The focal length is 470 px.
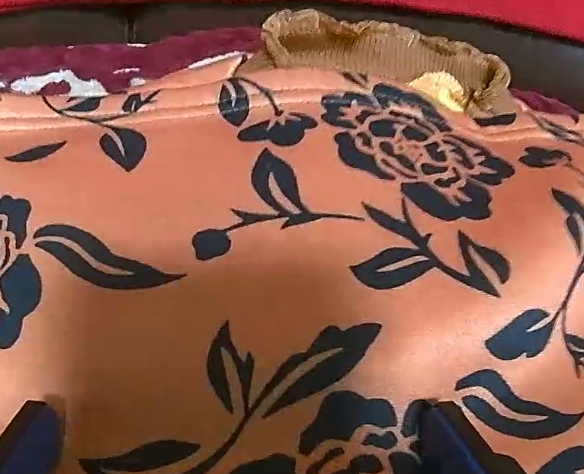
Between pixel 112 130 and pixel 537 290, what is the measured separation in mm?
167

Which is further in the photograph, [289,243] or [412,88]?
[412,88]

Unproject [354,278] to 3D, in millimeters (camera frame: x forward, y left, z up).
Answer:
(128, -17, -11)

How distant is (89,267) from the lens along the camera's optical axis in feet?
0.43

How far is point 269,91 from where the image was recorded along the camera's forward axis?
0.19 meters

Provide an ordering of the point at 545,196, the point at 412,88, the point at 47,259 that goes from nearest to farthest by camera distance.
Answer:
the point at 47,259
the point at 545,196
the point at 412,88

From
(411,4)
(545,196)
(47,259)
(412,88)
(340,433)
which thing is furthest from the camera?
(411,4)

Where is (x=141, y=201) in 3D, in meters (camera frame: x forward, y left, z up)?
(0.149, 0.049, 0.012)

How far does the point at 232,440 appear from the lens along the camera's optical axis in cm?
10.0

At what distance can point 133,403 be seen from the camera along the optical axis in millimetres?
106

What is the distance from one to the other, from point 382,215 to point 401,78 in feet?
0.37

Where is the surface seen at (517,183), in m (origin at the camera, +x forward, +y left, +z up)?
(0.165, -0.087, 0.022)

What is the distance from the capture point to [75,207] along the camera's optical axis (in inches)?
5.78

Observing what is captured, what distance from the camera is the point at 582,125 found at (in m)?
0.22

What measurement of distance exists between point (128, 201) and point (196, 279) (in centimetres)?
4.2

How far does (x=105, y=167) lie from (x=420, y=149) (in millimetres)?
118

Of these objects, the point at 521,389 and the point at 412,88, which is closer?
the point at 521,389

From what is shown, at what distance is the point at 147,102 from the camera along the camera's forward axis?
0.629 ft

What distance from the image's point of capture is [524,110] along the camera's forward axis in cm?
22.0

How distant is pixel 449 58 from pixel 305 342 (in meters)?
0.20

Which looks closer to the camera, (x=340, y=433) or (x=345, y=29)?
(x=340, y=433)

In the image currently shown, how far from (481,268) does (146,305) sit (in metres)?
0.10

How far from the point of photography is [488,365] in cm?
11.7
